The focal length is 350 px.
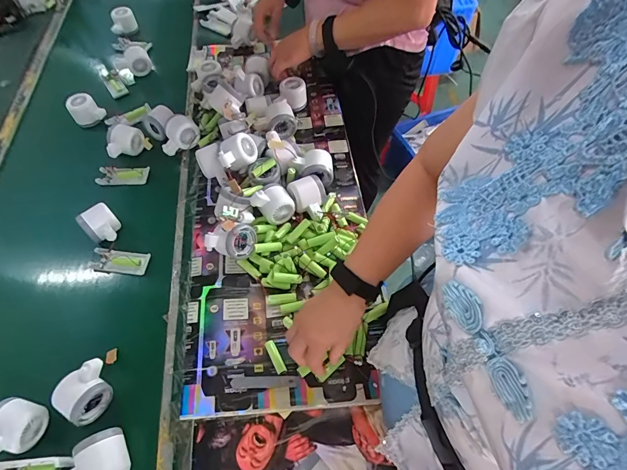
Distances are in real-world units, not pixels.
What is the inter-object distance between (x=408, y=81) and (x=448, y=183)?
671 mm

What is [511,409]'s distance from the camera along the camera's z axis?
0.609 ft

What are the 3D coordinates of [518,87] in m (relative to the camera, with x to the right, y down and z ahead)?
(0.121, -0.088, 0.221)

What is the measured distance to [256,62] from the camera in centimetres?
81.2

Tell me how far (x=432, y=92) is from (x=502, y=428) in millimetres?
1600

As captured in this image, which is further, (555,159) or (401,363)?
(401,363)

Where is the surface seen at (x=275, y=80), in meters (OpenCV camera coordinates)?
(-0.089, -0.348, 0.796)

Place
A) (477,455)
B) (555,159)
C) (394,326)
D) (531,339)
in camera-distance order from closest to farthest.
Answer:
1. (531,339)
2. (555,159)
3. (477,455)
4. (394,326)

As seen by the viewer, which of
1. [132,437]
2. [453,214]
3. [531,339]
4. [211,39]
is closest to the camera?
[531,339]

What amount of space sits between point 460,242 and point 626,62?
0.12 metres

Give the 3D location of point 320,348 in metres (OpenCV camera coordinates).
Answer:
(0.007, 0.140, 0.442)

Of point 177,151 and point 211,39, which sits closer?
point 177,151

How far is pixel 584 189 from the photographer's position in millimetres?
189

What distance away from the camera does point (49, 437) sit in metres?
0.46

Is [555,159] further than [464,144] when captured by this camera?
No

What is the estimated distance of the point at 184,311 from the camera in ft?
1.82

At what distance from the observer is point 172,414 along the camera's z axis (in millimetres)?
477

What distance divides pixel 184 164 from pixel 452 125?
51.8 cm

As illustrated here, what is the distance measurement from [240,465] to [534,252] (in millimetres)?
436

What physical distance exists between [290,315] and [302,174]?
10.09 inches

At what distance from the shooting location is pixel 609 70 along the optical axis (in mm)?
194

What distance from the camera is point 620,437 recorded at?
155 millimetres

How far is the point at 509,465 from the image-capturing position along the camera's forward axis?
0.613 ft
